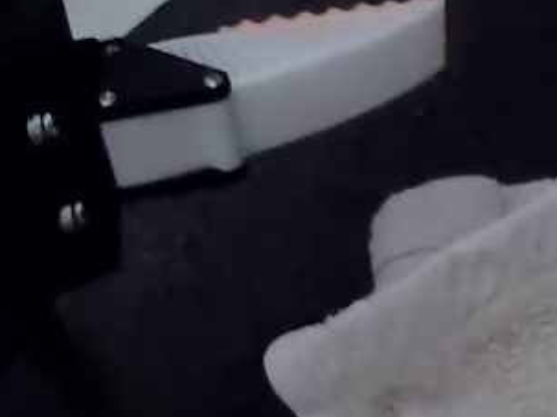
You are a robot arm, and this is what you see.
Tell me the distance between the camera and the spot at pixel (247,85). Report lengths in inches. A rough figure will do.
Answer:
6 inches
what is distance of the spot at pixel (309,193) to the camera
Report lengths in inches. A rough figure will do.
Answer:
11 inches
Not the pixel distance, the real one: how far is the spot at pixel (414,390) from the spot at pixel (537,76), in inches? A rough figure will do.
Answer:
4 inches
What's the as-the-crow-flies distance from the spot at pixel (276,87) to the spot at pixel (258,230), in inches? A rough figure will do.
Answer:
6 inches
distance the spot at pixel (309,193) and the spot at pixel (250,61)
Report lengths in inches. A rough figure will do.
Answer:
5 inches
Is the spot at pixel (537,76) more than 4.9 inches from where the picture was taken? Reply YES or NO.
Answer:
YES
Which object has the greater depth, the spot at pixel (414,390) or the spot at pixel (258,230)?
Answer:
the spot at pixel (258,230)
Tell me if the spot at pixel (250,61) is nearer to the camera than 4 inches. Reply YES or NO.
Answer:
NO
